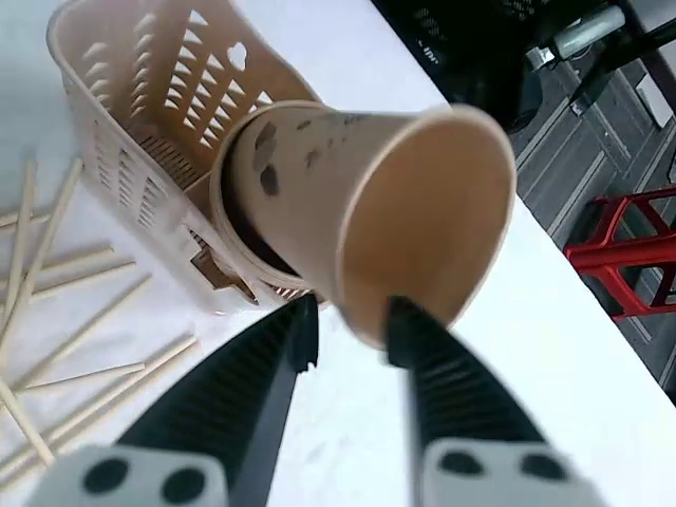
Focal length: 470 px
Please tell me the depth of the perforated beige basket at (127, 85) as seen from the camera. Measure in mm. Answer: 247 mm
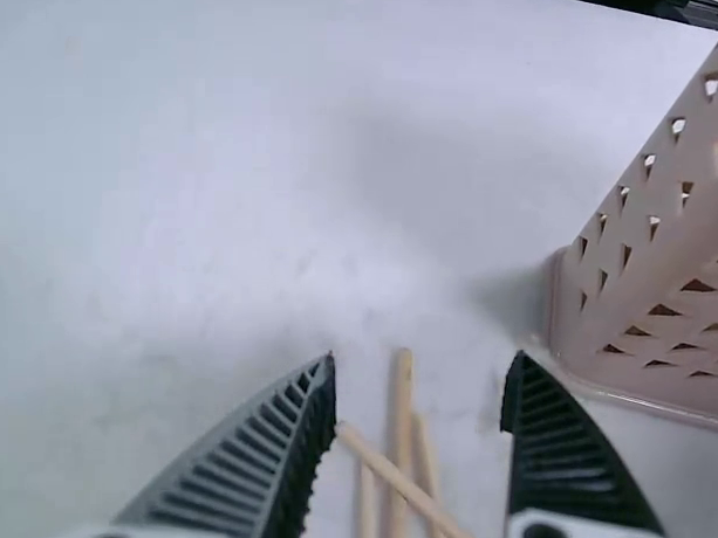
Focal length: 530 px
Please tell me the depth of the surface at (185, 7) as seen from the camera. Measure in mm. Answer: 320 mm
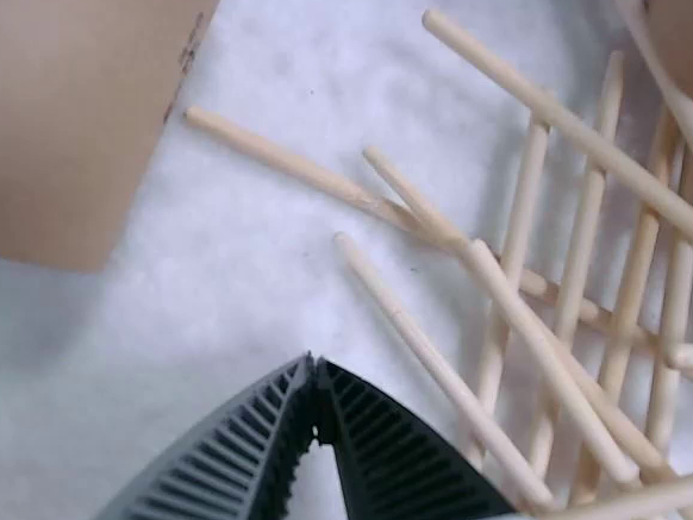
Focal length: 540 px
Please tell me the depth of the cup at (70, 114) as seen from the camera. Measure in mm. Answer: 107 mm
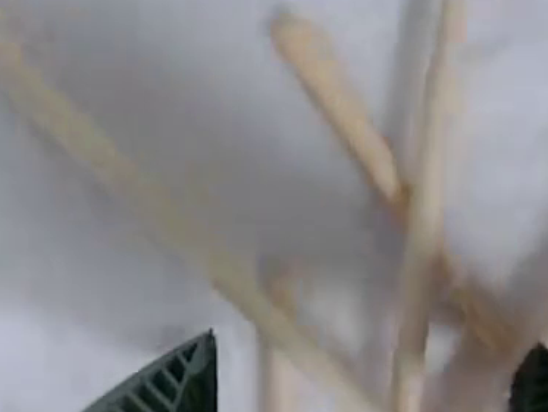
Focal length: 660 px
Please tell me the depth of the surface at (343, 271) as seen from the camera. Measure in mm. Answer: 125 mm
